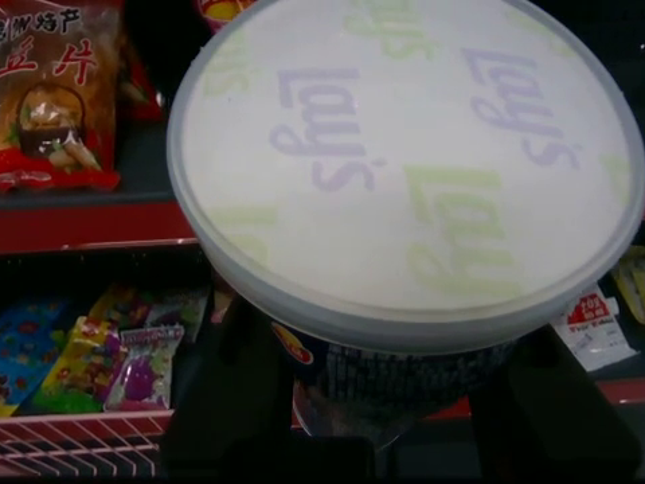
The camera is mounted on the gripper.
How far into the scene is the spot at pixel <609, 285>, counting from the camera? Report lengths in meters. 0.800 m
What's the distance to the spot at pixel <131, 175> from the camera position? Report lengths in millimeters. 433 mm
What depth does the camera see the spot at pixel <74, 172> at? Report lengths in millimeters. 420 mm
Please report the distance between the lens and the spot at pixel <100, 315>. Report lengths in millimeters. 797 mm
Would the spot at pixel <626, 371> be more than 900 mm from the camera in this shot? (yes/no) No
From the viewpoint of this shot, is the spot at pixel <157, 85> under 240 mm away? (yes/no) No
